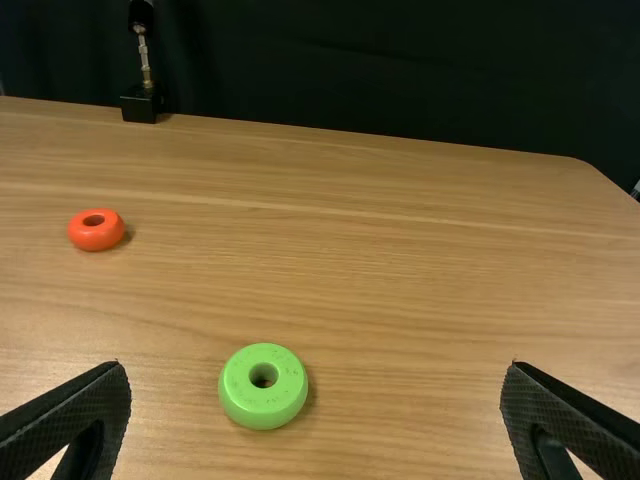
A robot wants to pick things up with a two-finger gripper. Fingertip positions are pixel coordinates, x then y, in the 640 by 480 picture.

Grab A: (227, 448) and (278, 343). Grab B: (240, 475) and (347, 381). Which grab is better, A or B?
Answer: A

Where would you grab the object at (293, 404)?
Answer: [[201, 391], [323, 394]]

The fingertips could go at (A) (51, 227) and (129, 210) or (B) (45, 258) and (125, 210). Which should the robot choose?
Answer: B

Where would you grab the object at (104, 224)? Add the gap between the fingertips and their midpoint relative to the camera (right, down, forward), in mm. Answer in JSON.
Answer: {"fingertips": [[55, 245], [137, 227]], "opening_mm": 65, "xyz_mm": [-187, -5, 336]}

